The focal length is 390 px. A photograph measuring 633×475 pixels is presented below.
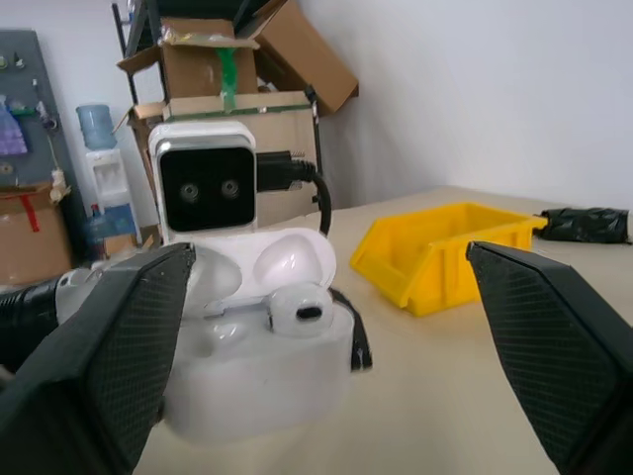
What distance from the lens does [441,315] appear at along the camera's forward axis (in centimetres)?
39.3

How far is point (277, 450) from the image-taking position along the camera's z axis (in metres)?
0.248

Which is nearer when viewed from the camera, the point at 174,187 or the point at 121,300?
the point at 121,300

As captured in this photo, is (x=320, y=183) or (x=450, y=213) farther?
(x=450, y=213)

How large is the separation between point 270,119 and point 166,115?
27.9 centimetres

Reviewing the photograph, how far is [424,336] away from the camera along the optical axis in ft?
1.175

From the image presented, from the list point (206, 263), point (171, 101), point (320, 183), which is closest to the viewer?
point (206, 263)

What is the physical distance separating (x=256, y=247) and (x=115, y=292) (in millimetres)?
96

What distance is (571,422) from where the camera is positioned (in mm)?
65

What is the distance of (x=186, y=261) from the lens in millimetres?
100

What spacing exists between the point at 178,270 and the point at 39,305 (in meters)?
0.189

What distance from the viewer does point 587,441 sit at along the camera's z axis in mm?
62

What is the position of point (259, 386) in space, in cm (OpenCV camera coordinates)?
(-1.4, 4.1, 10.7)

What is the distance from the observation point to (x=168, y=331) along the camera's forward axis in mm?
83

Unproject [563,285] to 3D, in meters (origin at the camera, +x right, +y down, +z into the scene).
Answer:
(0.046, 0.009, 0.071)

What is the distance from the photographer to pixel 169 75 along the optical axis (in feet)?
3.270

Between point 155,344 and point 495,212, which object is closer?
point 155,344

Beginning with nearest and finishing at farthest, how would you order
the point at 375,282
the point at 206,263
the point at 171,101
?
the point at 206,263 → the point at 375,282 → the point at 171,101

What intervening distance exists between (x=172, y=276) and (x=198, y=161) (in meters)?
0.089

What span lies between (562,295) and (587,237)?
1.940 ft

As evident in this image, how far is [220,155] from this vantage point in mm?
168

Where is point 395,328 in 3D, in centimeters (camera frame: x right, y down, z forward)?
(8.1, 8.9, 37.8)

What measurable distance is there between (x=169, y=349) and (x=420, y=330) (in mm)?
323
